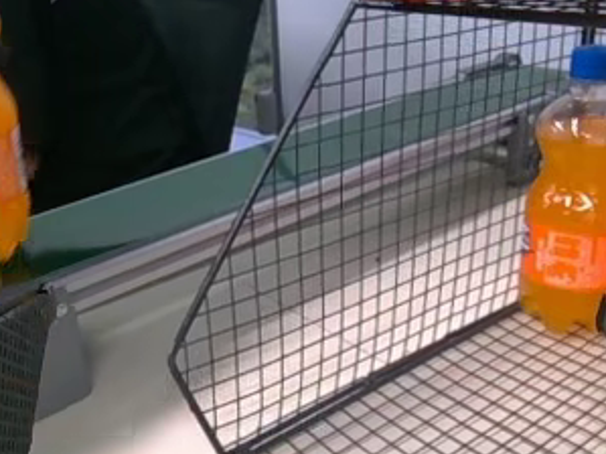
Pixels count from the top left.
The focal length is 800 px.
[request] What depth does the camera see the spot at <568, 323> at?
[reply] The distance from the camera to the spot at <568, 323> is 46.4 centimetres.
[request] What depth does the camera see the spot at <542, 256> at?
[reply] The distance from the camera to the spot at <542, 256> is 45.5 centimetres.
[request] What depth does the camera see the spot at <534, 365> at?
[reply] The distance from the camera to the spot at <534, 365> is 44.6 centimetres.
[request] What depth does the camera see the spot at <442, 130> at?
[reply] The distance from the camera to the spot at <442, 130> is 62.7 centimetres.
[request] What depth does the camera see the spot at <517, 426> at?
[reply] The distance from the camera to the spot at <517, 426> is 39.8 centimetres.
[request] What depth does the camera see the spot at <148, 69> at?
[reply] The distance from the camera to the spot at <148, 69> is 100.4 centimetres.
